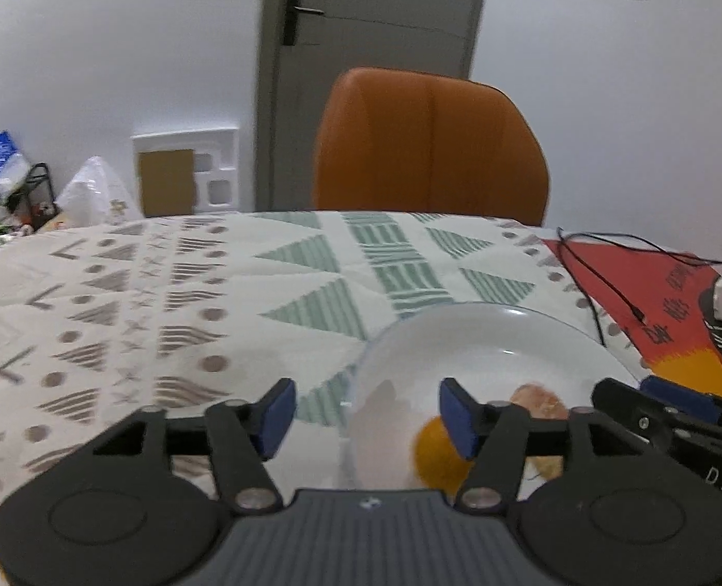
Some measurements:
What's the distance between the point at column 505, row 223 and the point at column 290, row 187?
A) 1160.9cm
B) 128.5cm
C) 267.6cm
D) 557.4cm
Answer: B
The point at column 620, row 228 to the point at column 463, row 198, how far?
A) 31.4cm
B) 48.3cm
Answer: B
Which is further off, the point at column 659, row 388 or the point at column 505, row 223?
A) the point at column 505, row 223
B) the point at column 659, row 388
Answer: A
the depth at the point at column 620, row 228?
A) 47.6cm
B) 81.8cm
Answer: B
